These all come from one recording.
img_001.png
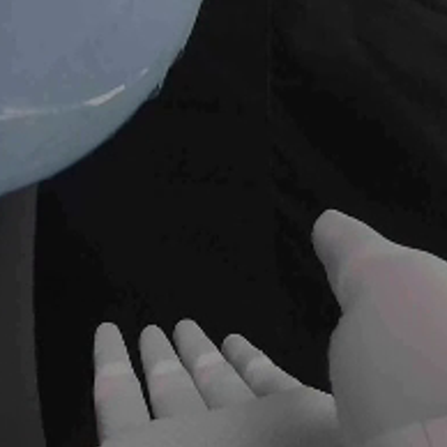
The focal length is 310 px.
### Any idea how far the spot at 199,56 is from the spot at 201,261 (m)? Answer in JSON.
{"result_m": 0.365}

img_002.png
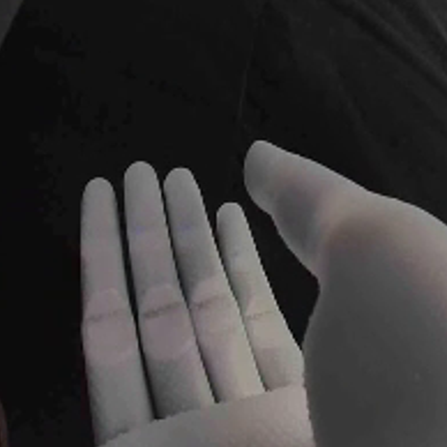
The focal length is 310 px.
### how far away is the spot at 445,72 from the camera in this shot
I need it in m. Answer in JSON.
{"result_m": 0.956}

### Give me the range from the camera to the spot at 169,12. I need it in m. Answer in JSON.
{"result_m": 0.676}

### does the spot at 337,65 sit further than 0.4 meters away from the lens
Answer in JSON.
{"result": true}

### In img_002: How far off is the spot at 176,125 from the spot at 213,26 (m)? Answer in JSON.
{"result_m": 0.229}

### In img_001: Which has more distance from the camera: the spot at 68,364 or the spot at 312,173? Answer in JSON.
{"result": "spot at 312,173"}

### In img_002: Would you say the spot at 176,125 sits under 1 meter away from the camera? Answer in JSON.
{"result": true}

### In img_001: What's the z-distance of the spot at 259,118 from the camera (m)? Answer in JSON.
{"result_m": 0.678}

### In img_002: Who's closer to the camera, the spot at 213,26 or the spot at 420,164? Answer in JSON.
{"result": "spot at 213,26"}

